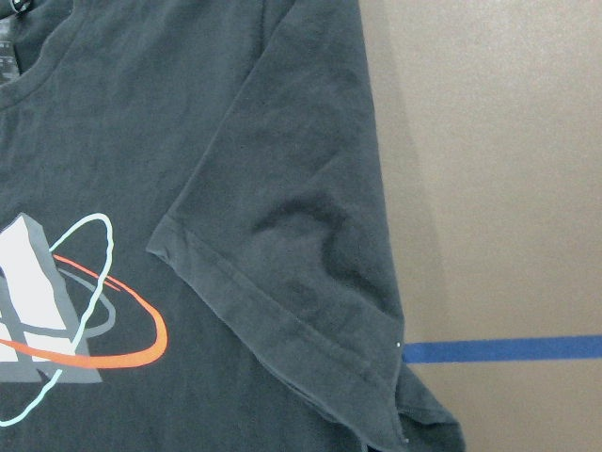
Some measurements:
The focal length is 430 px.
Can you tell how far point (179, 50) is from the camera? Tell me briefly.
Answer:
The camera sees point (179, 50) at a depth of 260 millimetres.
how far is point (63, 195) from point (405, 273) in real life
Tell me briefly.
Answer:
The vector from point (405, 273) to point (63, 195) has a length of 224 millimetres.
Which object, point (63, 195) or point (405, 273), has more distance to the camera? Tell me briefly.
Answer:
Of the pair point (63, 195) and point (405, 273), the one farther out is point (63, 195).
